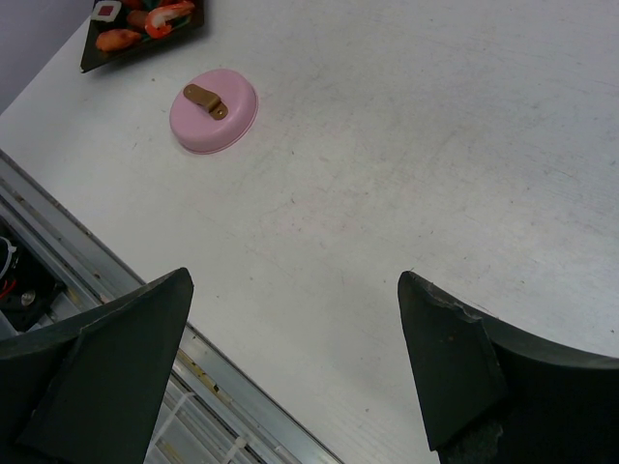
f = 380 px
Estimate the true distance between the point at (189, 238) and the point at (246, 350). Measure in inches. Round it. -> 6
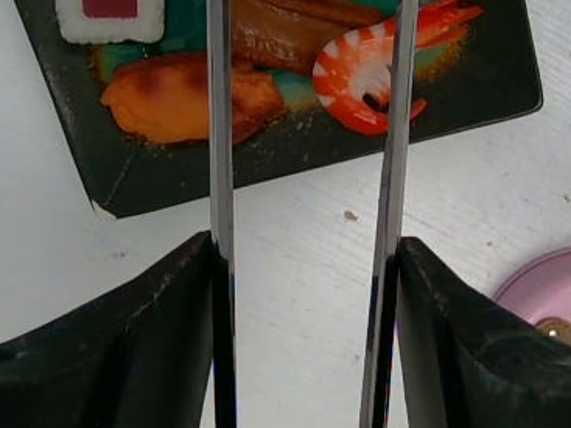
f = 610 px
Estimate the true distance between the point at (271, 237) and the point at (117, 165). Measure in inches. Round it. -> 3
